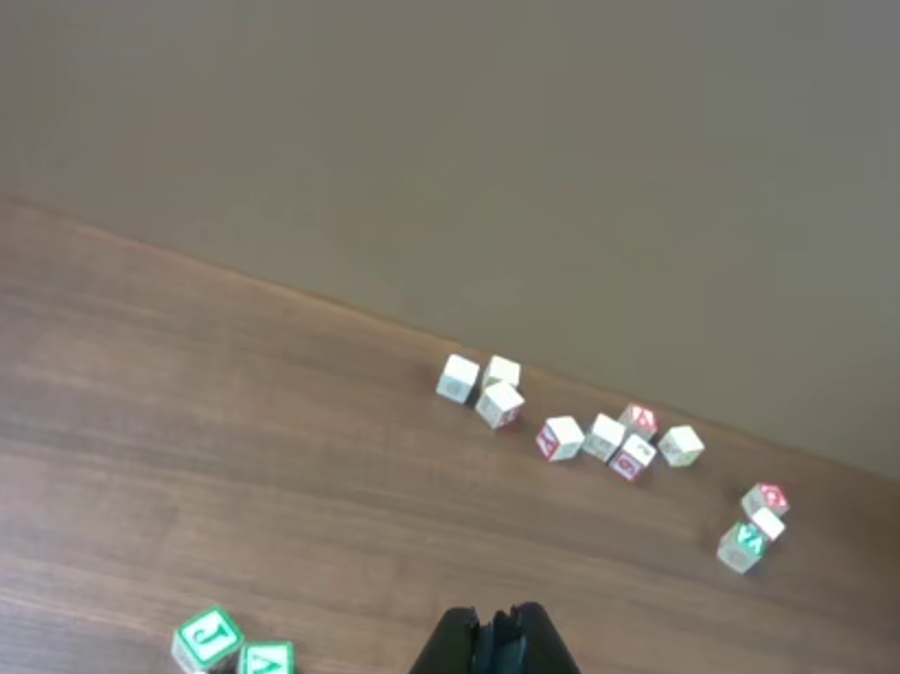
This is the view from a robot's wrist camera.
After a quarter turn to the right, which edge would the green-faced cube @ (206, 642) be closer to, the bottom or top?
top
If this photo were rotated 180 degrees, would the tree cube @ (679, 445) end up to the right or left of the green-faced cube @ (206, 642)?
left
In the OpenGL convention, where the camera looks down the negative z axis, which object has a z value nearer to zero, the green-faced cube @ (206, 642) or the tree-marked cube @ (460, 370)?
the green-faced cube
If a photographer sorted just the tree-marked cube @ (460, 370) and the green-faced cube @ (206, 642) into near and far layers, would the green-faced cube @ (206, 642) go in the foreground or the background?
the foreground
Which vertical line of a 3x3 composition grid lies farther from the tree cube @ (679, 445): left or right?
left
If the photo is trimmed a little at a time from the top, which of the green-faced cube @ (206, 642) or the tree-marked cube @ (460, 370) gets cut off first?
the tree-marked cube
